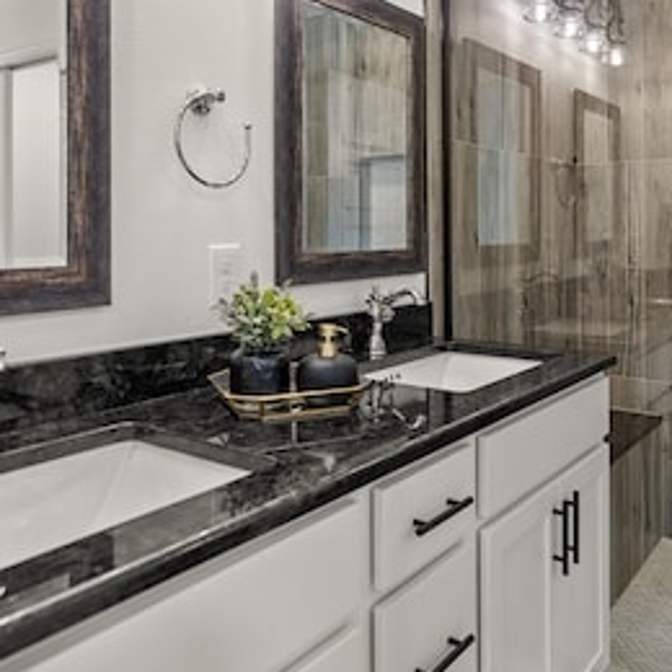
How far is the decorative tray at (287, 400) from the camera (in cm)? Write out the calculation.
Edge pixels: (211, 387), (361, 400)
Actual size ≈ 26.1 cm
Apparent size = √((361 - 211)² + (400 - 387)²) = 151 px
Focal length ≈ 740 px
Depth = focal length · actual size / apparent size = 740 · 26.1 / 151 = 127.9 cm
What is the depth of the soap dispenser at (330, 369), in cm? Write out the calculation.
Edge pixels: (326, 322), (326, 406)
Actual size ≈ 14.9 cm
Apparent size = 406 - 322 = 84 px
Depth = focal length · actual size / apparent size = 740 · 14.9 / 84 = 131.3 cm
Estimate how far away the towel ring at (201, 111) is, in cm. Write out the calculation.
Edge pixels: (213, 88), (213, 191)
Actual size ≈ 21.1 cm
Apparent size = 191 - 88 = 103 px
Depth = focal length · actual size / apparent size = 740 · 21.1 / 103 = 151.6 cm
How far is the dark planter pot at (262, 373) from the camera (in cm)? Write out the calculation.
Edge pixels: (228, 373), (289, 373)
Actual size ≈ 10.6 cm
Apparent size = 289 - 228 = 61 px
Depth = focal length · actual size / apparent size = 740 · 10.6 / 61 = 128.6 cm
